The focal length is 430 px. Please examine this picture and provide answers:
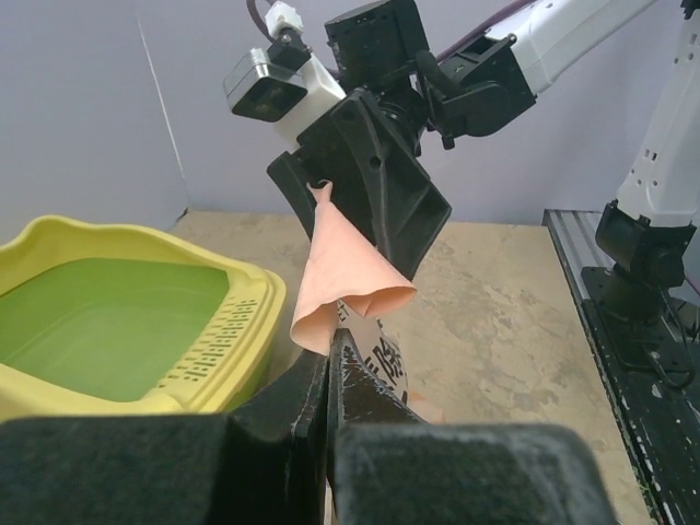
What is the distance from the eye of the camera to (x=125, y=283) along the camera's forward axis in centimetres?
59.0

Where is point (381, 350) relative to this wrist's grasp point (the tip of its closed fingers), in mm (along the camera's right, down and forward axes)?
(19, 10, 28)

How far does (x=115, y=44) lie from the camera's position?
2.250 ft

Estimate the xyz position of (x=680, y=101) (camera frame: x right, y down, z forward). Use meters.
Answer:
(0.302, -0.153, 0.391)

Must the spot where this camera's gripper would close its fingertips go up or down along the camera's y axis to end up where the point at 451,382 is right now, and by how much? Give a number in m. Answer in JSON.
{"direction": "down", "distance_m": 0.105}

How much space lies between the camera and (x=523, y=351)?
51.0 cm

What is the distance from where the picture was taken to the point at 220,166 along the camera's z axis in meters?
0.864

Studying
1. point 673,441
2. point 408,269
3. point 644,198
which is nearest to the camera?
point 408,269

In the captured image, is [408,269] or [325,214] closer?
[325,214]

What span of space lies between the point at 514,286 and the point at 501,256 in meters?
0.081

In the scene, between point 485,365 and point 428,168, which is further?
point 428,168

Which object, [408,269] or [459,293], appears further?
[459,293]

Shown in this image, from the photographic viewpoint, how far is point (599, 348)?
50.5cm

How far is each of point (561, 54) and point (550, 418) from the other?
0.339 meters

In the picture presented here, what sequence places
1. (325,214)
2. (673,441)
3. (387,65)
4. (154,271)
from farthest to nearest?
(154,271)
(673,441)
(387,65)
(325,214)

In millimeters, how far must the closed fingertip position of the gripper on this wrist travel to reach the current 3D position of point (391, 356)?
47

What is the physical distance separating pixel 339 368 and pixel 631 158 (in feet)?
2.620

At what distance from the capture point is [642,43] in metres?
0.624

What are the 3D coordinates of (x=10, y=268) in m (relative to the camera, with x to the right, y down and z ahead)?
(-0.417, 0.003, 0.508)

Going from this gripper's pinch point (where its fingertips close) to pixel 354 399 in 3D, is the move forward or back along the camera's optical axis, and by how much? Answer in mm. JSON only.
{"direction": "back", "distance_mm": 63}

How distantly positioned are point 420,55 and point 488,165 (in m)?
0.480

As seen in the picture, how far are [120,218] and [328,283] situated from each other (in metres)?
0.708

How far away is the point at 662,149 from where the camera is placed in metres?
0.415

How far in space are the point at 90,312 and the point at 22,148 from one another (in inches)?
9.00

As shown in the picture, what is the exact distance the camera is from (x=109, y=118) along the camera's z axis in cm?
68.3

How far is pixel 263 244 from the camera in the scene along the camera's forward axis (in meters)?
0.756

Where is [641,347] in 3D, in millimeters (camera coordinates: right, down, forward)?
(333, 94, 490)
